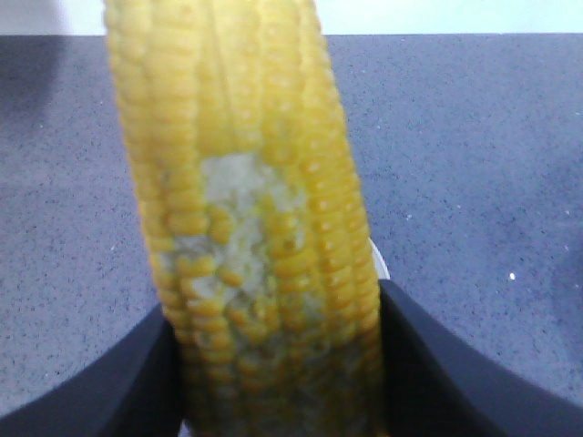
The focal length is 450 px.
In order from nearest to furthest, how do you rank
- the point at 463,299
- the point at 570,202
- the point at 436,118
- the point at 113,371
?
1. the point at 113,371
2. the point at 463,299
3. the point at 570,202
4. the point at 436,118

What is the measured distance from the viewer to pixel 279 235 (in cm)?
9.0

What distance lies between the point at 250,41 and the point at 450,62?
0.55 metres

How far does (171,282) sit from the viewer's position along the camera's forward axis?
0.09m

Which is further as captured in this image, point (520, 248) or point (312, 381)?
point (520, 248)

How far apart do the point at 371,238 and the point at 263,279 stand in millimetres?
366

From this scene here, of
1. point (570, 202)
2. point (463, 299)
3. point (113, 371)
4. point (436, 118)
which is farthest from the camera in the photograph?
point (436, 118)

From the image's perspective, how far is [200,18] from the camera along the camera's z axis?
3.04 inches

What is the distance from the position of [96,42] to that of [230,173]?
0.59 m

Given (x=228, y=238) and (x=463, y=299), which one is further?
(x=463, y=299)

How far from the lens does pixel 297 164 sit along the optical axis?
0.286 feet

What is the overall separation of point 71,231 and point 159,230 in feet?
1.35

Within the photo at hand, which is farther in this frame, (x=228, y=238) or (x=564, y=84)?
(x=564, y=84)

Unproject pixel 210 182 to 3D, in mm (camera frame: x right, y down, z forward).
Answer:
(-13, -4, 87)

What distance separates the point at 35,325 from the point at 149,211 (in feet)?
1.28

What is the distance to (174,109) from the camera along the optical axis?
0.08 m

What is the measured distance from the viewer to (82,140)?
513 millimetres

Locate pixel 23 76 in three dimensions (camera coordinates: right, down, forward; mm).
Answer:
(-317, -156, 564)

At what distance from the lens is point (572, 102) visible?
0.53 meters

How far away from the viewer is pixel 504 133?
1.664 feet

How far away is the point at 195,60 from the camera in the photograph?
0.268ft

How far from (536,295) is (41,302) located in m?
0.45

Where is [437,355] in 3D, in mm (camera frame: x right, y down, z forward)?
(29, 28, 82)
